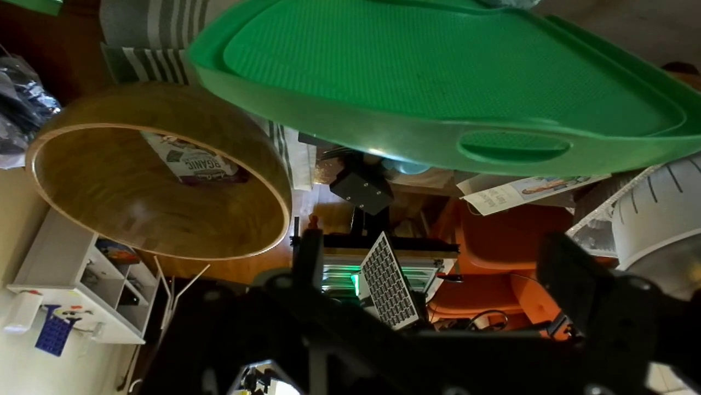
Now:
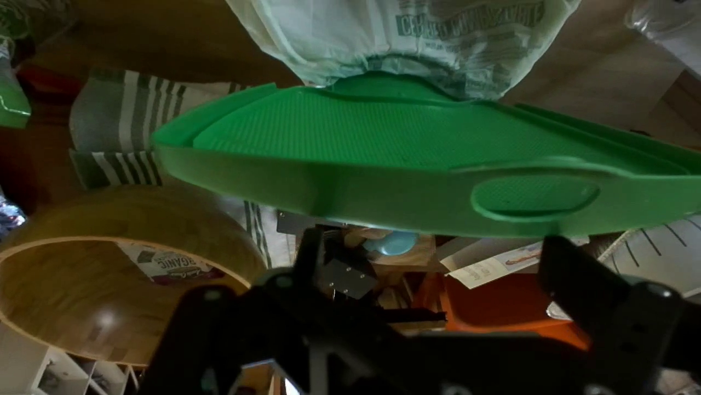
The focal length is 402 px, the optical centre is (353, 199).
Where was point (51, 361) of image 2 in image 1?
[91, 260]
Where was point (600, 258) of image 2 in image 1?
[619, 192]
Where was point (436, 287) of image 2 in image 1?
[452, 221]
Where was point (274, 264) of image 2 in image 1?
[294, 176]
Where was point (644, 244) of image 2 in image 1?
[666, 180]
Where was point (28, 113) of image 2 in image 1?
[61, 0]
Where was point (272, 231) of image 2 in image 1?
[294, 140]
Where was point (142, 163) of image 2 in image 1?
[169, 61]
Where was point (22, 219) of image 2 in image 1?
[58, 110]
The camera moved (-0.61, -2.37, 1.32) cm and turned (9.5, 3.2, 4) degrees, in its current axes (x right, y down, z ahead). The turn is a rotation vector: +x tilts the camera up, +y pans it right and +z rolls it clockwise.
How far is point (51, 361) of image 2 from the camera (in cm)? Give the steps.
In image 1: (91, 260)
Lens distortion: small
With the camera's turn undone = (91, 260) rotated by (-9.5, -3.2, -4) degrees = (53, 356)
Disparity in y = 356 − 361 = -5 px, too small to triangulate
Estimated depth ≈ 249.8 cm
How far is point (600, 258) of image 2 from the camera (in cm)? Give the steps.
In image 1: (619, 192)
Lens distortion: small
With the camera's turn undone = (619, 192) rotated by (-9.5, -3.2, -4) degrees = (591, 241)
Disparity in y = 241 − 258 = -17 px
Pixels from centre = 241 − 199 = 42 px
Depth = (focal length × move down − pixels from centre × move ahead) ÷ disparity = (402 × (-2.37) − 42 × 1.32) ÷ (-17) = (-952.74 − 55.44) ÷ (-17) = -1008.18 ÷ (-17) = 59.3 cm
